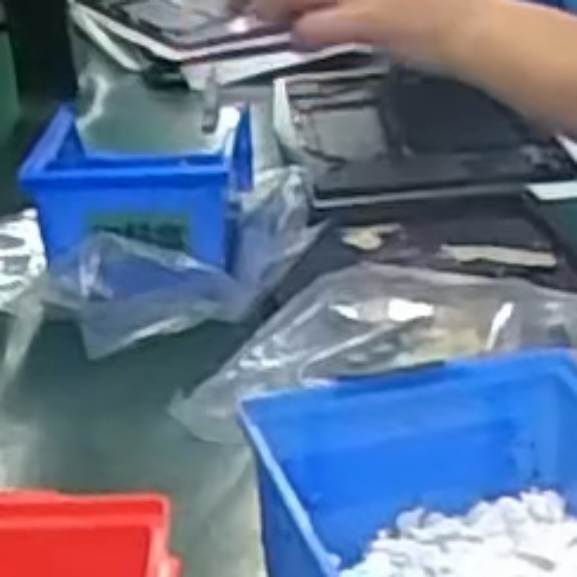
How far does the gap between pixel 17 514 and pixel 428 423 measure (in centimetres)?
15.1

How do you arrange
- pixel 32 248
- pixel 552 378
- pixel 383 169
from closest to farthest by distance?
pixel 552 378
pixel 32 248
pixel 383 169

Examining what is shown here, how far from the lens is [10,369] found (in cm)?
68.2

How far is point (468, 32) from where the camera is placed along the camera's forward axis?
0.715 m

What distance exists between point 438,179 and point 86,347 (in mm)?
255

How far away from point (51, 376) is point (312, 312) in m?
0.130

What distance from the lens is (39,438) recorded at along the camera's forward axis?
0.620 metres

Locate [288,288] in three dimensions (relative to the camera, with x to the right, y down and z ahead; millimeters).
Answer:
(0, 0, 700)

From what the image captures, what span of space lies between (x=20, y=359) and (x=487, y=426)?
0.250 m

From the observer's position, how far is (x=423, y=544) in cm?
52.6

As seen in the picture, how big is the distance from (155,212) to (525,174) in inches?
9.57

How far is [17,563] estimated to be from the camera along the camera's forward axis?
0.454 meters

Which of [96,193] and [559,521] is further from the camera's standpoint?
[96,193]

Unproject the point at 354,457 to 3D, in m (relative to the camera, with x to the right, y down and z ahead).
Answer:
(0.023, 0.058, 0.521)

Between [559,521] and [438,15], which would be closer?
[559,521]

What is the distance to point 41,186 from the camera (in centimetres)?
71.3

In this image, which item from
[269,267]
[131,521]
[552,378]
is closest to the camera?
[131,521]

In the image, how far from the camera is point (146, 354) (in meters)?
0.690

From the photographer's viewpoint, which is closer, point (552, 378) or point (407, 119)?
point (552, 378)

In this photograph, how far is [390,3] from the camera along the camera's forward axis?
71.3cm

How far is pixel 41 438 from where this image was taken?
620 mm

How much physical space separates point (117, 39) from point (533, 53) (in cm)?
54.2

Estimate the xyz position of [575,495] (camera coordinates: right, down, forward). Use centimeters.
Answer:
(9.8, 7.1, 52.3)
